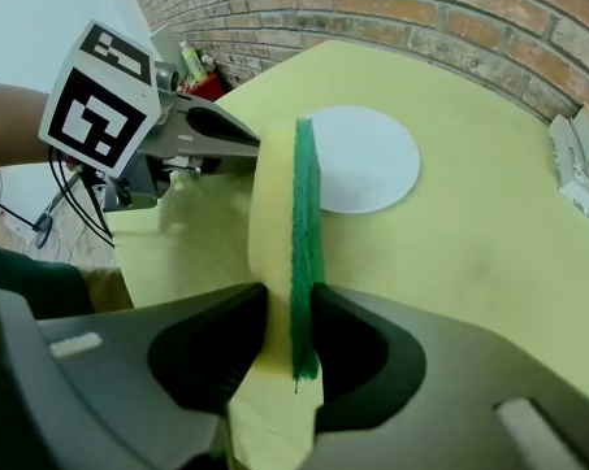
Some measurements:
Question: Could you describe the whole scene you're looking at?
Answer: My gripper is holding a yellow and green sponge over a yellow-green table with a round white plate on it. Another gripper with black-and-white square markers reaches in from the left, and a brick wall runs along the back.

Question: How far would I have to move to get from the spot at (191, 127) to the round white plate at (366, 157) in a straight line? A rough figure will do. Tell me briefly.
Answer: Just about 18 centimetres.

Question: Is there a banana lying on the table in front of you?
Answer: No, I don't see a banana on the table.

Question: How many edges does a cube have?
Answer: Twelve edges

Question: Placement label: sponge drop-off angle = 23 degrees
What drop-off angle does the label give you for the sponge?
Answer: The label gives a drop-off angle of 23 degrees.

Question: Who's farther from the camera here, the spot at (263, 353) or the spot at (191, 127)? Tell me briefly.
Answer: The spot at (191, 127), I'd say.

Question: Quick one: the round white plate at (366, 157) nearer the lens than the spot at (157, 107)?
Answer: No

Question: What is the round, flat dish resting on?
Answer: The yellow-green tabletop

